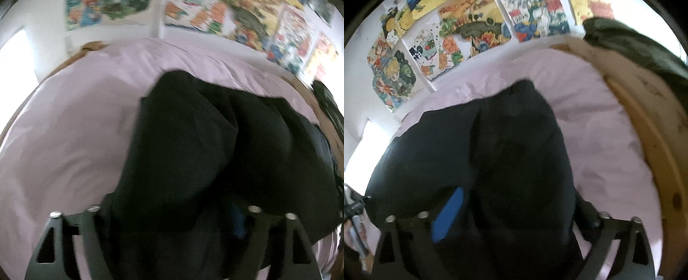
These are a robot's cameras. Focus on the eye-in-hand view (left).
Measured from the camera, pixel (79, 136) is 19 cm away.
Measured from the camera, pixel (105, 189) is 17 cm away.
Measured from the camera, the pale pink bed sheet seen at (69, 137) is 18 cm away.
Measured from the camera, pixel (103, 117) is 22 cm away.
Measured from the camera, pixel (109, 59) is 33 cm away.
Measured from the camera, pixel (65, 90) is 24 cm away.
